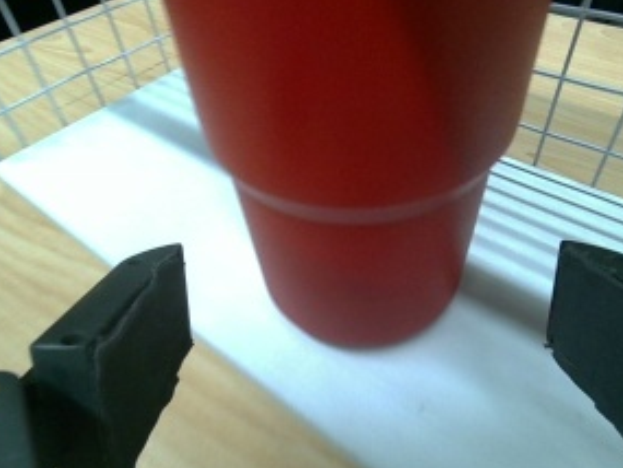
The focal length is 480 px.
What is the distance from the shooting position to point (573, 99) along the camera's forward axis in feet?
0.916

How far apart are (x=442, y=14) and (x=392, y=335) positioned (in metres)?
0.104

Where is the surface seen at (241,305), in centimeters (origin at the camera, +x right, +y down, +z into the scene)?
(-2.6, 2.6, 17.7)

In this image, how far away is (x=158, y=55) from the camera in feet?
1.172

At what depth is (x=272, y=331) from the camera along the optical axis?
6.61 inches

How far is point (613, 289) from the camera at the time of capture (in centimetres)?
7.5

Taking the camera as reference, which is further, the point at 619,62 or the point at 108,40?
the point at 108,40

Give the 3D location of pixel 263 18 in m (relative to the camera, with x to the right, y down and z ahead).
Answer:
(-0.008, -0.035, 0.078)

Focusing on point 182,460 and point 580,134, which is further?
point 580,134

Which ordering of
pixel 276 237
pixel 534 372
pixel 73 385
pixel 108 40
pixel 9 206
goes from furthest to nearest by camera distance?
pixel 108 40 > pixel 9 206 > pixel 534 372 > pixel 276 237 > pixel 73 385

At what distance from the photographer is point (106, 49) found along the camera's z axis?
37.4cm

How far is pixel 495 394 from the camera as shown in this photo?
14.5 centimetres

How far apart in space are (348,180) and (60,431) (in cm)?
6.6

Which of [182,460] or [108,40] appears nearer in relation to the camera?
[182,460]

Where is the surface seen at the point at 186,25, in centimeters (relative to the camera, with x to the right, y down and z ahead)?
(-2.3, -3.9, 9.0)

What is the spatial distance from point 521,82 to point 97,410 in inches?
3.82

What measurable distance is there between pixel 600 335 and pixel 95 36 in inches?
16.85

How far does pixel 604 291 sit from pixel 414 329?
84 millimetres

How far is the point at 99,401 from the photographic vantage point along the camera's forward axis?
6.4cm

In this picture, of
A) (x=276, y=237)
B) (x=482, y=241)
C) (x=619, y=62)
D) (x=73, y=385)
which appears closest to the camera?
(x=73, y=385)

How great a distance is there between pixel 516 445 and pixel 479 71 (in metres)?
0.107

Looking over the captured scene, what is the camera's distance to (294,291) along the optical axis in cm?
14.6

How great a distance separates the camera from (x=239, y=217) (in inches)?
8.28
